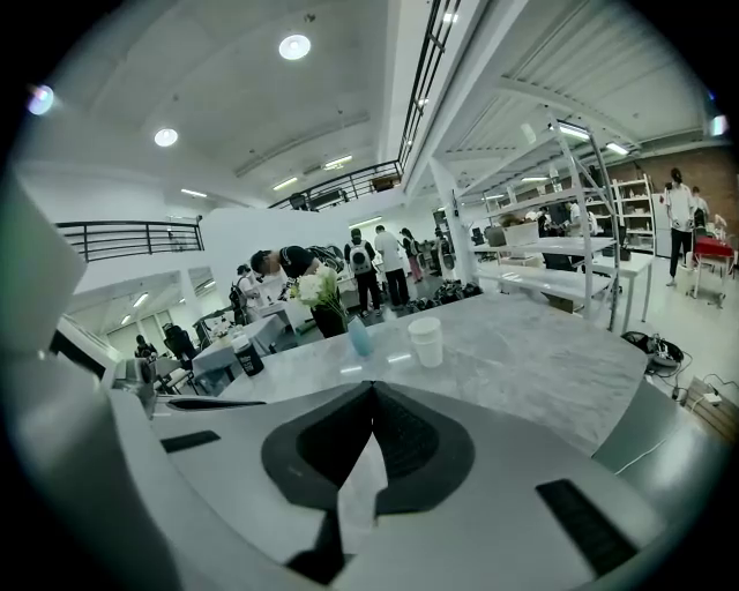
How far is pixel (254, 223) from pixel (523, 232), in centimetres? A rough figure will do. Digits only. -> 455
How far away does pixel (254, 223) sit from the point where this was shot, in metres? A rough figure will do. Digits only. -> 3.15
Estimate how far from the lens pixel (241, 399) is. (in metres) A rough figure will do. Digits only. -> 0.44
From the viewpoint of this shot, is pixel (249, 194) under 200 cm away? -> Nope
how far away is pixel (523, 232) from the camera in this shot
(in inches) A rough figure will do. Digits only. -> 56
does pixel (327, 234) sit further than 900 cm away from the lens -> Nope
